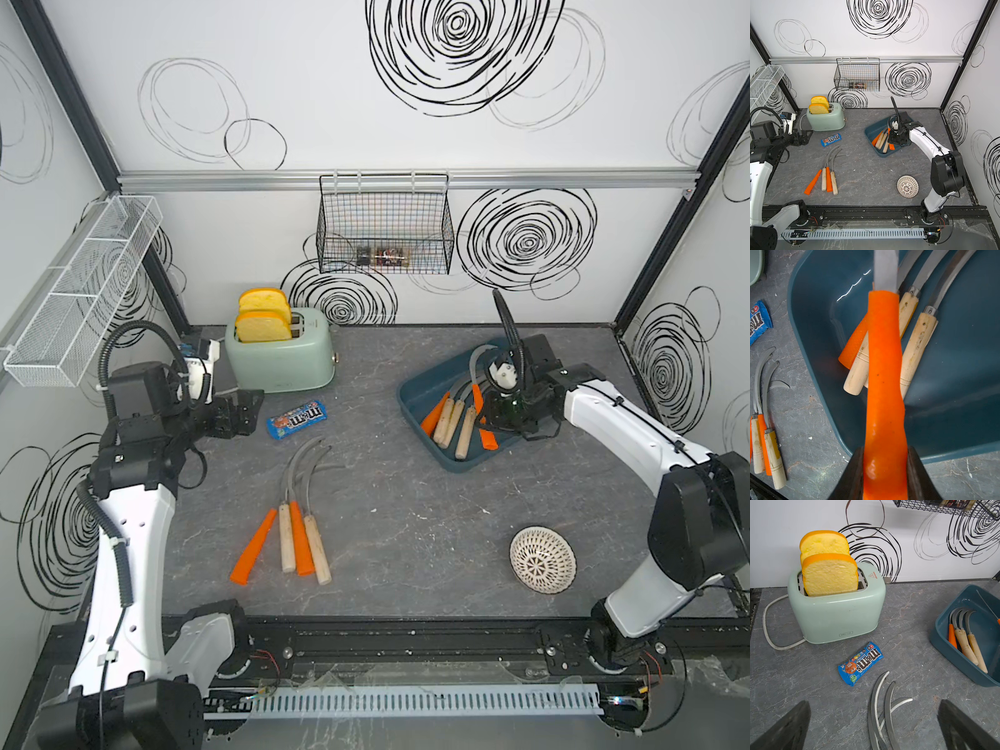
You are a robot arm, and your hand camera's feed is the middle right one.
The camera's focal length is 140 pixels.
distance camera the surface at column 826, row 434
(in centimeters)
29.0 centimeters
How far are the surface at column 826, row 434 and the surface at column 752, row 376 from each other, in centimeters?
26.0 centimeters
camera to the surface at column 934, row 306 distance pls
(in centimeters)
15.6 centimeters
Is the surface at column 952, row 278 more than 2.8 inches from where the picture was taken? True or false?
true
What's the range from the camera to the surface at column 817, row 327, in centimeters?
20.7 centimeters
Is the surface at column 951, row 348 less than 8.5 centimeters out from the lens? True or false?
false
